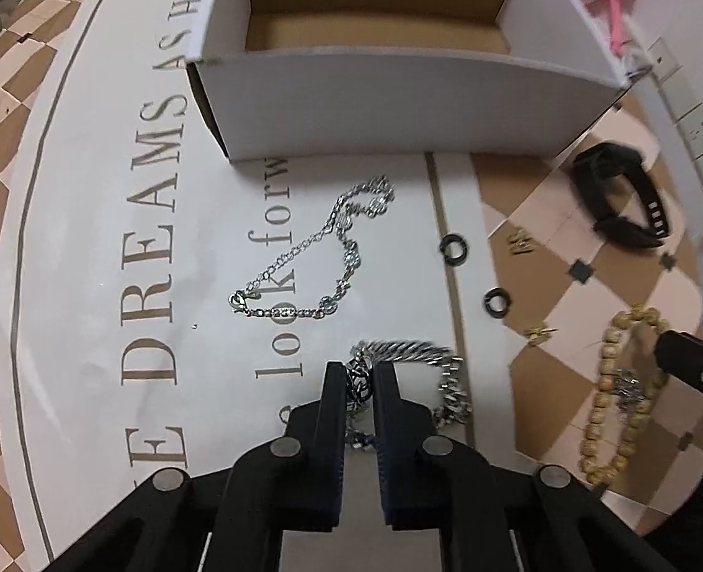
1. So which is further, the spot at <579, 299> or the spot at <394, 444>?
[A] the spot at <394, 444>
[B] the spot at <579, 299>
[B] the spot at <579, 299>
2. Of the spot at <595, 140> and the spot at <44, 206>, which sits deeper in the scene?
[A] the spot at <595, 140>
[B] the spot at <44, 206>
[A] the spot at <595, 140>
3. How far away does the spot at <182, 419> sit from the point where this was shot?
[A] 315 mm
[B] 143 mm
[B] 143 mm
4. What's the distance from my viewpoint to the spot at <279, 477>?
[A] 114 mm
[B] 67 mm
[B] 67 mm
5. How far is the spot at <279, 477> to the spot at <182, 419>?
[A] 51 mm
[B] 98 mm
[B] 98 mm
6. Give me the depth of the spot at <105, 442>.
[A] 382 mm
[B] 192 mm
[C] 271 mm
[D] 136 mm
[D] 136 mm
